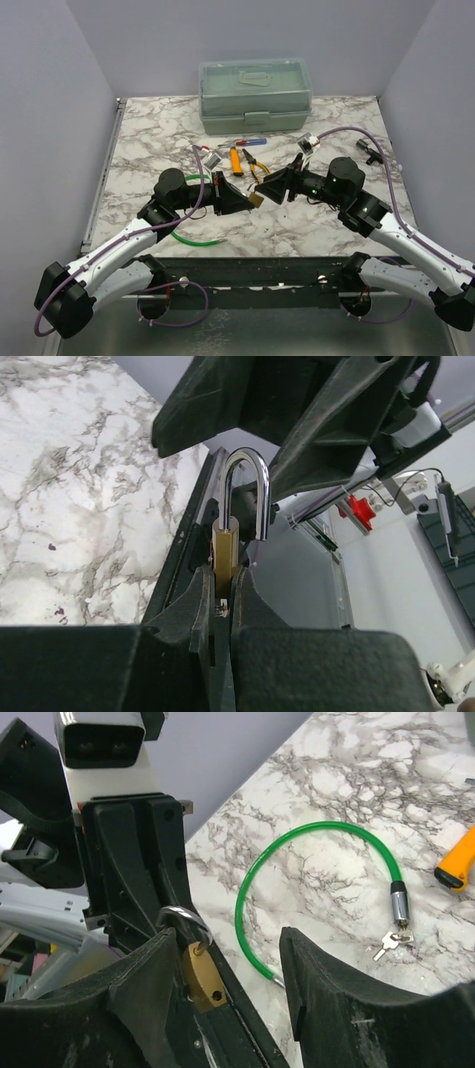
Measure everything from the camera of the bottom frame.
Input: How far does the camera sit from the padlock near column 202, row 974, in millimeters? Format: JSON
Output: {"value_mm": 165}
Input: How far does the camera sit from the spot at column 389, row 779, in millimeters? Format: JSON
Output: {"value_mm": 491}
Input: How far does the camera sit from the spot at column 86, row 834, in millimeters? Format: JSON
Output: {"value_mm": 185}
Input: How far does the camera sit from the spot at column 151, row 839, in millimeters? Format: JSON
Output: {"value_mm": 197}
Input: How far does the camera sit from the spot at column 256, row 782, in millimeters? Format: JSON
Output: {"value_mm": 692}
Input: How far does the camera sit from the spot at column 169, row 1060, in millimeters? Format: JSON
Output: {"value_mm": 472}
